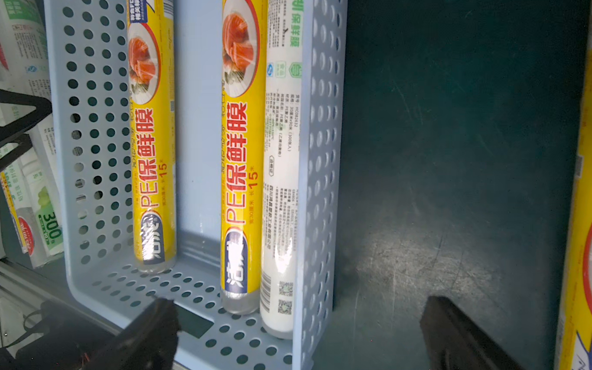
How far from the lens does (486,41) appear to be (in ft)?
0.579

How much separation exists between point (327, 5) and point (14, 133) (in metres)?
0.335

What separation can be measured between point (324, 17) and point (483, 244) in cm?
17.0

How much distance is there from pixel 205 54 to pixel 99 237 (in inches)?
8.15

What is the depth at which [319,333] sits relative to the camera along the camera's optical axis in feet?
0.747

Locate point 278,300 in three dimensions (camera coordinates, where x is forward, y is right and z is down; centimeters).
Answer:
(22.0, -1.3, 7.7)

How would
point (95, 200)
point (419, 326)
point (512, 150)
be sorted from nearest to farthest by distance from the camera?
1. point (512, 150)
2. point (419, 326)
3. point (95, 200)

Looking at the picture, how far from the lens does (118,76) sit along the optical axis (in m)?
0.287

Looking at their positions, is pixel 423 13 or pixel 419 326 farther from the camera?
pixel 419 326

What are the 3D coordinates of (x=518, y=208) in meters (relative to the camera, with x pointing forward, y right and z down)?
(0.188, 0.138, 0.013)

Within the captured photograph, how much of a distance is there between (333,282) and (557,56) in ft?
0.679

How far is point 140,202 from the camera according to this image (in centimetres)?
28.7

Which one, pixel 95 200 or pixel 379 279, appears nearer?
pixel 379 279

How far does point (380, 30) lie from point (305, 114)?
0.102 m

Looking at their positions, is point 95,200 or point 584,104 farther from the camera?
point 95,200

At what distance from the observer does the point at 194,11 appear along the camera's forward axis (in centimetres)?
26.5

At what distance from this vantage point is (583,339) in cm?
16.0

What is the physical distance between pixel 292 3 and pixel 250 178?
11.9cm

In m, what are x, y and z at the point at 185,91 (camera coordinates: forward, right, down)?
(0.288, -0.112, -0.089)

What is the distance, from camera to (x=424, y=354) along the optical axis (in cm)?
23.2

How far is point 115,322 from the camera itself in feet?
0.847

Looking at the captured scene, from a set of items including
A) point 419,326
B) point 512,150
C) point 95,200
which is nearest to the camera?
point 512,150

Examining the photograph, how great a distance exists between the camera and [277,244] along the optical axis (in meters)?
0.213
